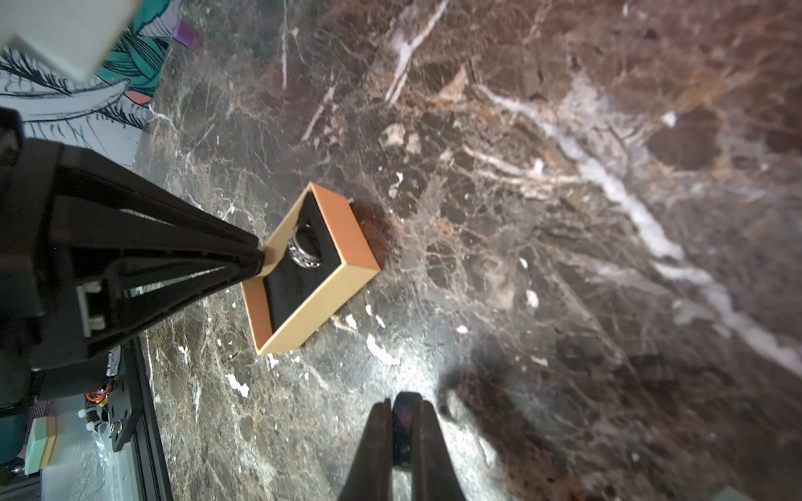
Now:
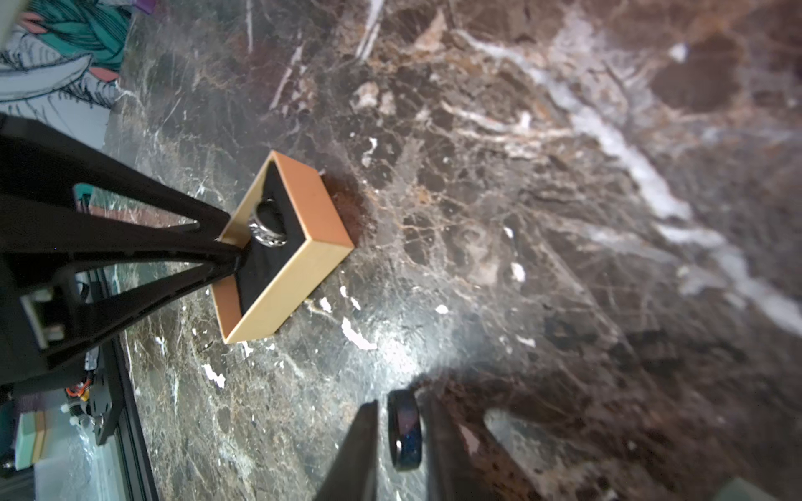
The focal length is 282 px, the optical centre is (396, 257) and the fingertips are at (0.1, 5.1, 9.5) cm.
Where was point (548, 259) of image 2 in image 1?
[559, 289]
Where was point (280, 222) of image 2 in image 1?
[315, 245]
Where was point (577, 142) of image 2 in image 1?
[584, 188]
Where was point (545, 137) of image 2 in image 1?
[556, 182]
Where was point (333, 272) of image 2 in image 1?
[360, 291]
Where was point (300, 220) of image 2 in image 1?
[336, 246]
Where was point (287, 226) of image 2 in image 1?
[322, 249]
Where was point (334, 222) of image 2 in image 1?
[363, 247]
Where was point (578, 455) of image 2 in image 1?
[587, 466]
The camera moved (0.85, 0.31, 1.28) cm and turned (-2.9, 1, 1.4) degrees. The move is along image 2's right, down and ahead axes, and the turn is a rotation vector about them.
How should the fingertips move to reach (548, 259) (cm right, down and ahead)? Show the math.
Match in image 1: (559, 289)
Lens distortion: small, but non-square pixels can throw off triangulation
Depth ≈ 8.3 cm
Right of the camera = (x - centre x) · depth / focal length = (548 - 396) · 8.3 / 282 = 4.5 cm
Down from the camera = (y - centre y) · depth / focal length = (259 - 257) · 8.3 / 282 = 0.1 cm
From the fingertips = (right, down, depth) - fingertips = (4.5, 0.1, 8.3) - (0.1, 5.1, 9.5) = (4.4, -5.0, -1.2) cm
If I closed now, would that point be between the fingertips? no
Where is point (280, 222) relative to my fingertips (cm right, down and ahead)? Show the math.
Match in image 1: (315, 245)
Lens distortion: small
Without the rotation = (315, 245) rotated by (2.9, -1, -1.4) degrees = (309, 233)
Parallax in x = 309 - 280 = 29 px
Pixels from centre = 309 - 396 = -87 px
Depth = (focal length · move right - pixels from centre · move ahead) / parallax = (282 · 0.85 - (-87) · 1.28) / 29 = (239.7 - (-111.36)) / 29 = 351.06 / 29 = 12.1 cm
Right of the camera = (x - centre x) · depth / focal length = (280 - 396) · 12.1 / 282 = -5.0 cm
Down from the camera = (y - centre y) · depth / focal length = (222 - 257) · 12.1 / 282 = -1.5 cm
From the fingertips = (right, down, depth) - fingertips = (-5.0, -1.5, 12.1) - (0.1, 5.1, 9.5) = (-5.1, -6.6, 2.6) cm
If I closed now, would that point be between the fingertips? no
